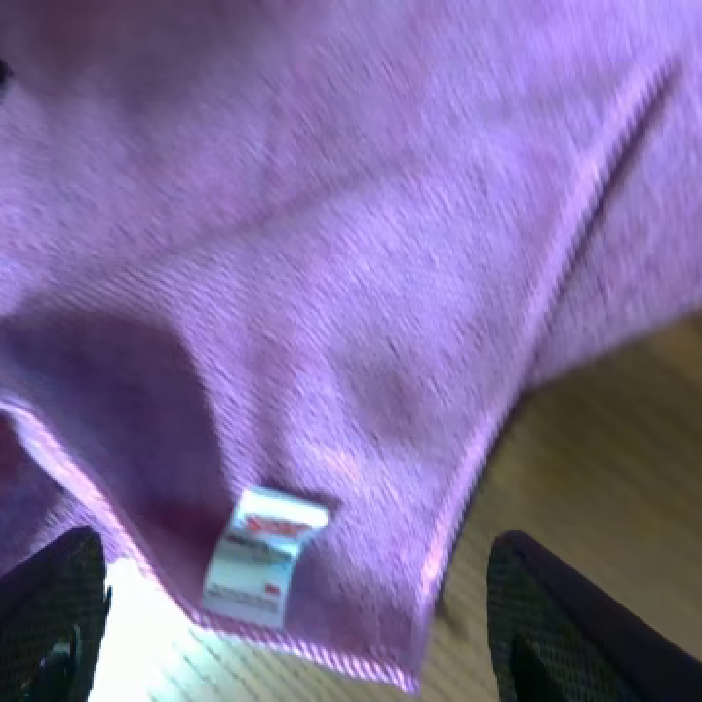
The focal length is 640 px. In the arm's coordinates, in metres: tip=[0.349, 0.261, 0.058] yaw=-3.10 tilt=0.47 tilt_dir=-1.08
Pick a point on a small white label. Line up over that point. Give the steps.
Small white label: at (277, 523)
Spot straight below the gripper: (346, 486)
Gap right in the image ≈ -0.017 m
Gap up in the image ≈ -0.010 m
Image right, in the arm's axes = (cos(yaw), sin(yaw)) = (cos(-3.10), sin(-3.10)) = (-0.999, -0.042)
Image up, in the arm's axes = (-sin(yaw), cos(yaw)) = (0.042, -0.999)
Move = gap right × image right + gap up × image up = -0.017 × (-0.999, -0.042) + (-0.010) × (0.042, -0.999) = (0.017, 0.011) m
Target = tip + move = (0.349, 0.261) + (0.017, 0.011) = (0.366, 0.272) m
Distance to move = √(0.017² + 0.011²) = 0.02025 m
Lined up before the move (within 0.02 m)? 0.02025 ≥ 0.02, so no
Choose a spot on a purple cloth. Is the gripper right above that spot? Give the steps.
Purple cloth: at (293, 217)
Spot straight below the gripper: (346, 486)
Gap right in the image ≈ -0.013 m
Gap up in the image ≈ 0.067 m
Image right, in the arm's axes = (cos(yaw), sin(yaw)) = (cos(-3.10), sin(-3.10)) = (-0.999, -0.042)
Image up, in the arm's axes = (-sin(yaw), cos(yaw)) = (0.042, -0.999)
Move = gap right × image right + gap up × image up = -0.013 × (-0.999, -0.042) + 0.067 × (0.042, -0.999) = (0.016, -0.066) m
Target = tip + move = (0.349, 0.261) + (0.016, -0.066) = (0.365, 0.195) m
Distance to move = √(0.016² + (-0.066)²) = 0.068 m
Lined up (within 0.02 m)? 0.068 ≥ 0.02, so no
